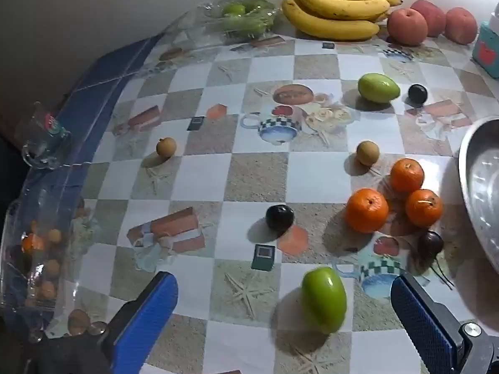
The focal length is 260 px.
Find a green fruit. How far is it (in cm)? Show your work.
Position in the image: (322, 290)
Opposite edges: (302, 306), (346, 294)
Apparent size = sqrt((346 - 302)^2 + (306 - 294)^2) = 46 px
True size ≈ 3.6 cm
Depth = focal length * true size / apparent size = 260 * 3.6 / 46 = 20.3 cm
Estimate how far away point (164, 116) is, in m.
0.343
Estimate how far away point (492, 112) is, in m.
0.278
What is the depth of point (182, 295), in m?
0.233
